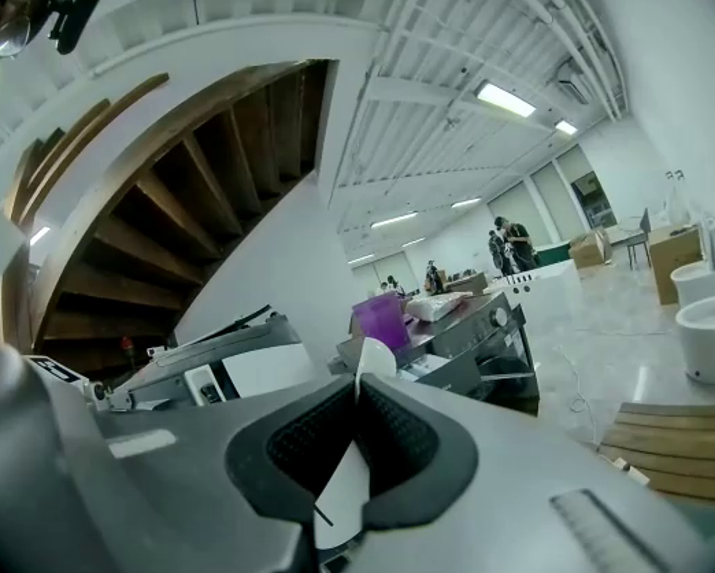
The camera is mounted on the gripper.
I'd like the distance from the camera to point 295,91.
0.99 m
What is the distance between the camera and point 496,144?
2.76 m
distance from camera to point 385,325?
0.64 m
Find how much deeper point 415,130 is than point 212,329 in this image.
0.49 m
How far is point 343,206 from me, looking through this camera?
3.34 m
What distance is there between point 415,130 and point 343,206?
1.67 m
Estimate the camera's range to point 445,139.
2.36 m
